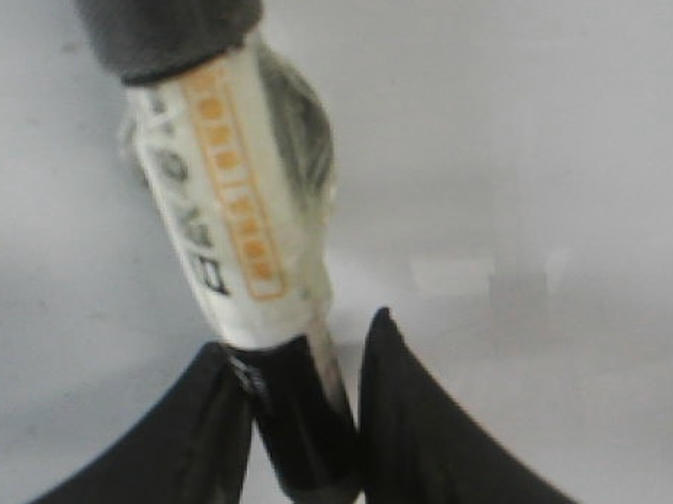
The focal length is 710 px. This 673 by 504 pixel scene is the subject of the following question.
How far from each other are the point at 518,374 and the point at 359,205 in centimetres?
5.8

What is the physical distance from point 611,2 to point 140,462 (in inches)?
3.82

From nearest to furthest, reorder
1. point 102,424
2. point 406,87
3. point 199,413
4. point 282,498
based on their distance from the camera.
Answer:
point 199,413, point 406,87, point 102,424, point 282,498

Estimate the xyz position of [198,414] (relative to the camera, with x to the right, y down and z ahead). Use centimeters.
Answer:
(-1.7, 2.0, 8.9)

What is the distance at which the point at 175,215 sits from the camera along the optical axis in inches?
3.47

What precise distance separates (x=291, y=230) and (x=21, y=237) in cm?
4.9

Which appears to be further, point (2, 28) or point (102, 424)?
point (102, 424)

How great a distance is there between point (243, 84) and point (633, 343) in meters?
0.114

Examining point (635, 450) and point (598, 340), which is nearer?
point (598, 340)

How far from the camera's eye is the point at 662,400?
0.559 feet

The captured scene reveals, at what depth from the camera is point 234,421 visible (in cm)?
10.0

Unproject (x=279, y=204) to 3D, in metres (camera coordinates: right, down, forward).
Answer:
(-0.007, -0.006, 0.088)

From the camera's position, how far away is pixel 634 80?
0.123 metres

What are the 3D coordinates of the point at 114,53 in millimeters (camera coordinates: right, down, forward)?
(-23, -20, 71)

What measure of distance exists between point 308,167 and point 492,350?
79 mm

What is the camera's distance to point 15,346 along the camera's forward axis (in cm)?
12.4

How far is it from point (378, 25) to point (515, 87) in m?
0.026

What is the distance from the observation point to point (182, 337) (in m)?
0.128

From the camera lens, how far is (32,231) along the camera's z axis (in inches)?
4.39

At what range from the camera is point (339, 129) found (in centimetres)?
11.7

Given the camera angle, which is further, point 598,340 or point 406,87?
point 598,340

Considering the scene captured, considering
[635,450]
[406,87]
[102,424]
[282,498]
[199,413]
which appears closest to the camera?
[199,413]

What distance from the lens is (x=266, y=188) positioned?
86mm
